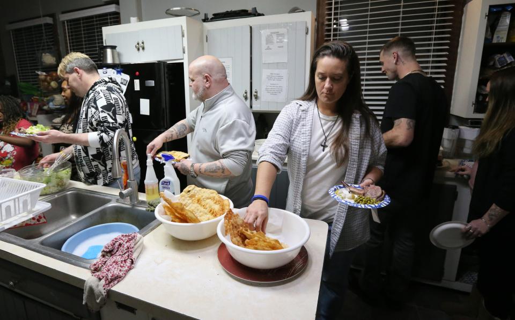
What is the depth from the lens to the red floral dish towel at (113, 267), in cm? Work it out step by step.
Opposite edges: (137, 232), (85, 304)
True size across the line of sight ≈ 28.7 cm
Size in the image = √((137 - 85)² + (304 - 232)²) = 89 px
Focal length ≈ 290 px
Depth = focal length · true size / size in the image = 290 · 28.7 / 89 = 93.5 cm
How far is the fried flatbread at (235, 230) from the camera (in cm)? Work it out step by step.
Opposite edges: (233, 211), (234, 244)
True size across the line of sight ≈ 10.8 cm
Size in the image = √((234 - 233)² + (244 - 211)²) = 33 px
Depth = focal length · true size / size in the image = 290 · 10.8 / 33 = 94.9 cm
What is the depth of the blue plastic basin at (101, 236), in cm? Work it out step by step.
Opposite edges: (61, 249), (138, 230)
True size across the line of sight ≈ 36.1 cm
Size in the image = √((138 - 61)² + (249 - 230)²) = 79 px
Depth = focal length · true size / size in the image = 290 · 36.1 / 79 = 132.5 cm
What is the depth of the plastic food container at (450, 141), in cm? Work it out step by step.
Opposite edges: (453, 125), (446, 158)
True size across the line of sight ≈ 27.4 cm
Size in the image = √((453 - 446)² + (158 - 125)²) = 34 px
Depth = focal length · true size / size in the image = 290 · 27.4 / 34 = 233.7 cm
